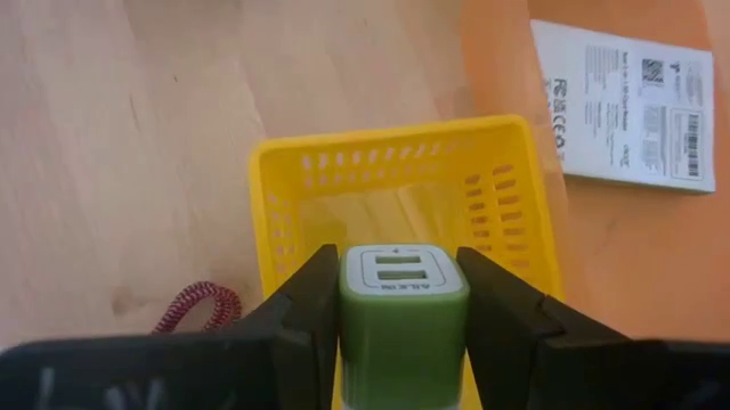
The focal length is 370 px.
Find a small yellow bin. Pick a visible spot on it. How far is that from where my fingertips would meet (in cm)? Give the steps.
Where the fingertips would meet: at (400, 267), depth ~ 10.9 cm
Small yellow bin: at (429, 182), depth ~ 19.8 cm
Forward = object depth - fingertip depth = 19.8 - 10.9 = 8.9 cm
Right of the fingertips ~ 2.4 cm
Down from the fingertips ~ -3.0 cm
Distance = sqrt(forward**2 + right**2 + down**2) = sqrt(8.9**2 + 2.4**2 + (-3.0)**2) = 9.7 cm
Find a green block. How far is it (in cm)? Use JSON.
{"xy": [404, 286], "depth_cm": 8.5}
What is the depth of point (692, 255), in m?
0.219
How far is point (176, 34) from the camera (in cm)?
18.9
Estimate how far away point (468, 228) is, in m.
0.197
